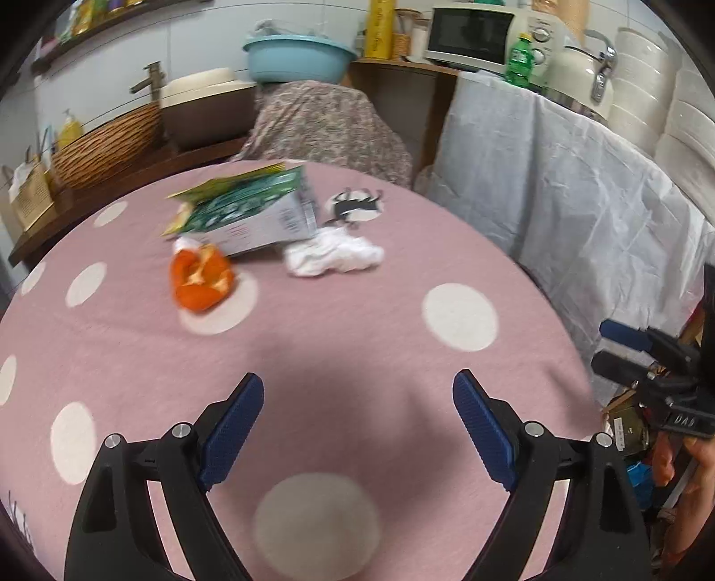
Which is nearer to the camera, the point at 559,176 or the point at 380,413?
the point at 380,413

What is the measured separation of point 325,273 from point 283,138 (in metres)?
0.525

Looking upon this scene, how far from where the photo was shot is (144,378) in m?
0.149

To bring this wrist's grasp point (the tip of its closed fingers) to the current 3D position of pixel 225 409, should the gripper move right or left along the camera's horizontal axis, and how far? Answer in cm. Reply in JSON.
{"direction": "left", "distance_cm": 4.6}

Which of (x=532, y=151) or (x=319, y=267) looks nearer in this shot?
(x=319, y=267)

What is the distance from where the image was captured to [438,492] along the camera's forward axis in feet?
0.413

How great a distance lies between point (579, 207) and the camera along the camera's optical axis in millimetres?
379

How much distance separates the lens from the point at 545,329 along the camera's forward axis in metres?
0.215

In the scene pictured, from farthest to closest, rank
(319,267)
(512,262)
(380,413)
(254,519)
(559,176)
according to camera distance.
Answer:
(559,176) → (512,262) → (319,267) → (380,413) → (254,519)

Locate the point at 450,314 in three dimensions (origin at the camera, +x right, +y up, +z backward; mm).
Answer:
(75, -12, -217)

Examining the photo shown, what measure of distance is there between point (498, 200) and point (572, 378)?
1.620ft

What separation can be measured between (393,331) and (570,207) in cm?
47.9

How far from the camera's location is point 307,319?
0.201m

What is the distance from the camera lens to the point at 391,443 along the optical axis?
0.479 feet

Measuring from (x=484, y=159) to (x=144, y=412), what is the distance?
71.6cm

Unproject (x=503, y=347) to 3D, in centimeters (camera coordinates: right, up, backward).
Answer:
(11.7, -3.9, -19.9)

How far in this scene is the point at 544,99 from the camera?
0.360 meters

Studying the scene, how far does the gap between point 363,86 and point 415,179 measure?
0.551m

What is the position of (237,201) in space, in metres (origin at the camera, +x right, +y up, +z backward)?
(-0.094, 0.075, -0.187)

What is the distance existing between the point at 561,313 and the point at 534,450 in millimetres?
553

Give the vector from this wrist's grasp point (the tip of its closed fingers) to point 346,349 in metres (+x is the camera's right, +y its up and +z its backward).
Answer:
(-0.009, 0.000, -0.057)

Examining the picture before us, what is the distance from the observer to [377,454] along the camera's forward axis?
0.141 metres

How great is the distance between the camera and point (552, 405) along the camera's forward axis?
0.537 feet

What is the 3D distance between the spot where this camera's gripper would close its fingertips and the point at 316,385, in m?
0.050

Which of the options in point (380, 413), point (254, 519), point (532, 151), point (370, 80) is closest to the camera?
point (254, 519)

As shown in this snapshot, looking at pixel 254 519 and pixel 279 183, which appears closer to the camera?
pixel 254 519

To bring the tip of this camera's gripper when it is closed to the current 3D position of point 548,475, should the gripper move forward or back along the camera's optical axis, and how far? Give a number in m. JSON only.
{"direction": "back", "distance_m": 0.084}
